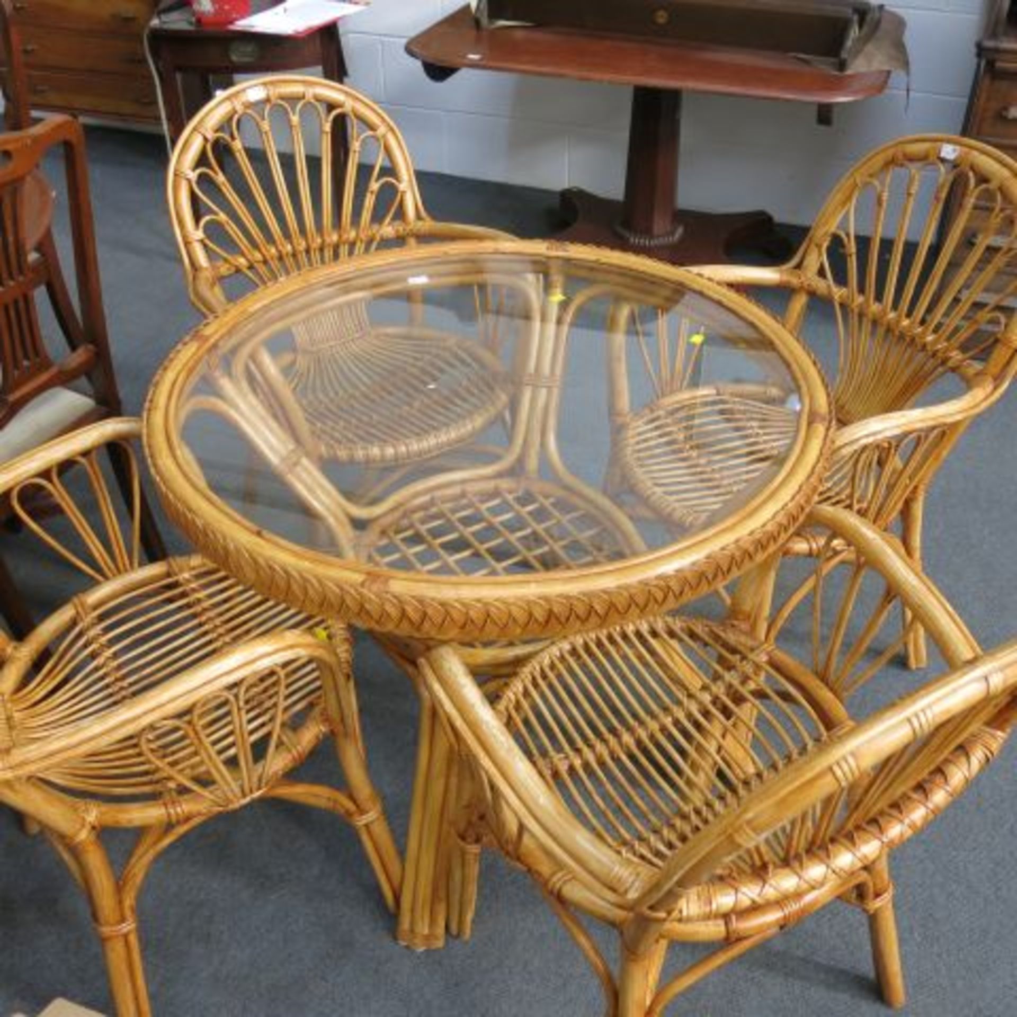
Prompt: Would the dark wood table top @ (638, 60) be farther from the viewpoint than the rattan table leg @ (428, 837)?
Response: yes

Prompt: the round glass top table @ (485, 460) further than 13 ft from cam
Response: no

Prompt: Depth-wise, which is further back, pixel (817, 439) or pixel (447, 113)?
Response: Pixel (447, 113) is further away.

